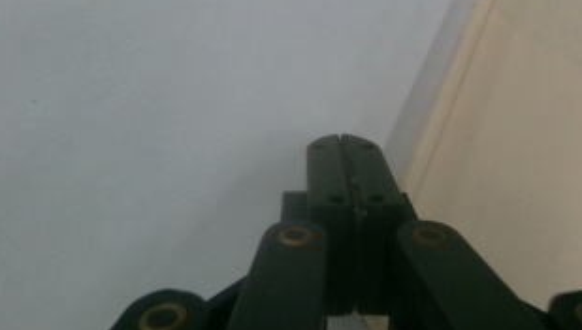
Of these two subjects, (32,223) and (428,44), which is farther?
(428,44)

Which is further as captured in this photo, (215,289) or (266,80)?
(266,80)

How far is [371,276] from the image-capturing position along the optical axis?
0.065 meters

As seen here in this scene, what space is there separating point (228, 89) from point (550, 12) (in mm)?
118

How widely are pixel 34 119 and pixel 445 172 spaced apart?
0.380ft

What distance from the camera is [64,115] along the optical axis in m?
0.115

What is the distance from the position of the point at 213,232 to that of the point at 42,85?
6.6 cm

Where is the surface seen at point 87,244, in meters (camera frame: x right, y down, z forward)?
(-0.051, 0.020, 0.104)

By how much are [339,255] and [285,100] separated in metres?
0.066

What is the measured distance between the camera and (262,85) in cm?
12.3

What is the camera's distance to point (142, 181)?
0.362 ft

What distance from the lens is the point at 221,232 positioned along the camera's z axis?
107mm

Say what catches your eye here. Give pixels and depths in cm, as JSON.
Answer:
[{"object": "phone case", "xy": [560, 153], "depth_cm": 12.7}]

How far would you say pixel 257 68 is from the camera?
0.409 feet

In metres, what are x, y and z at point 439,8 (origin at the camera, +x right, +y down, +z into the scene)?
(0.052, -0.055, 0.139)

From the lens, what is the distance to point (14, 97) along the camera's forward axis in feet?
0.379

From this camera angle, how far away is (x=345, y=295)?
67mm
